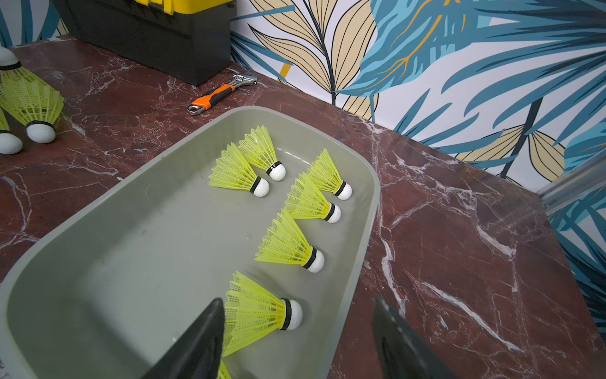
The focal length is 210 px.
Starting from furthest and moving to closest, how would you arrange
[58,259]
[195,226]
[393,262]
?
1. [393,262]
2. [195,226]
3. [58,259]

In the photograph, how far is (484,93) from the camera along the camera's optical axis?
0.431m

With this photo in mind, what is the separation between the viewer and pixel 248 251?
0.881ft

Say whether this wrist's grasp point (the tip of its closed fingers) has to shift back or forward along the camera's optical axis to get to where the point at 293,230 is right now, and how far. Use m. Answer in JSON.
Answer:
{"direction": "forward", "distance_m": 0.151}

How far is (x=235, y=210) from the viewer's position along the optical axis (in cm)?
29.9

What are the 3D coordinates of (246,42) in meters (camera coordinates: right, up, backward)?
(-0.132, 0.350, -0.555)

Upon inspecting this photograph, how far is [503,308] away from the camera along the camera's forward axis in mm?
292

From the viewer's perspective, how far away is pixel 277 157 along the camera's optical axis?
0.375 meters

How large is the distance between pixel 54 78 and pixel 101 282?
1.370ft

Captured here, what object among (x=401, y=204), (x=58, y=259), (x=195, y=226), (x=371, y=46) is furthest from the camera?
(x=371, y=46)

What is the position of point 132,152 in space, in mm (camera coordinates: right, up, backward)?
(-258, 50, -331)

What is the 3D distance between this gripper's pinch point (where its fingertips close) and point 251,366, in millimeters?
161

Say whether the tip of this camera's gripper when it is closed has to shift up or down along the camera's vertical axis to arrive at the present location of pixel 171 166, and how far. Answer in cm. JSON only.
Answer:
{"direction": "up", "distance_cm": 7.4}

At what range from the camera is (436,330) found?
0.259 meters

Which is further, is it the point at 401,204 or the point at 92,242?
the point at 401,204

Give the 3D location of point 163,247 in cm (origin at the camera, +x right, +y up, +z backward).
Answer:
(-15.9, -6.6, -25.2)

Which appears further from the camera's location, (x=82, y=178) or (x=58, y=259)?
(x=82, y=178)

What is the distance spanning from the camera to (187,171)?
0.290 metres

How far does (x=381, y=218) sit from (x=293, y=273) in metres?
0.172

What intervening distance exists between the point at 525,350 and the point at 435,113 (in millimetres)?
413

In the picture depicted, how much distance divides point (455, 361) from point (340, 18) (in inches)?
22.15

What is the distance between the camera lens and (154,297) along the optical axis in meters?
0.221

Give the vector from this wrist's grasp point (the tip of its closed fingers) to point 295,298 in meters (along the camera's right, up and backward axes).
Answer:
(-0.003, -0.070, -0.150)

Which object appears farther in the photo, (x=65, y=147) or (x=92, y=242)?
(x=65, y=147)

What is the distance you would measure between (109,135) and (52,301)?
24.8 centimetres

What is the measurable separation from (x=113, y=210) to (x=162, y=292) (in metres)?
0.095

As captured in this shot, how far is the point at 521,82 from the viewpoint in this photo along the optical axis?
401 mm
